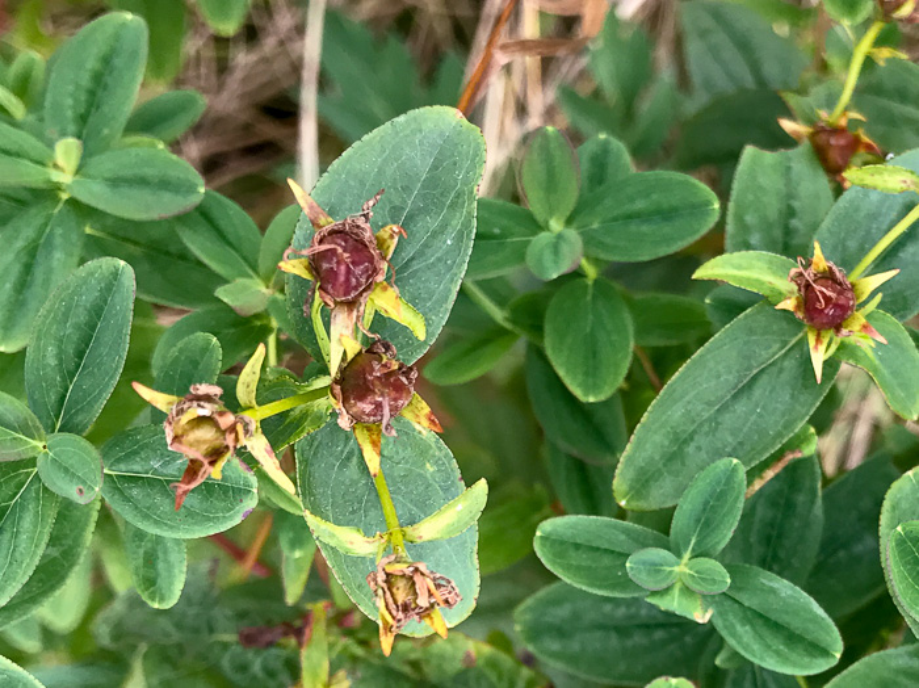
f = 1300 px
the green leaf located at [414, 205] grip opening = 2.1 cm.
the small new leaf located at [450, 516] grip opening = 0.4 cm.
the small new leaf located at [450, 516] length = 1.1 cm.
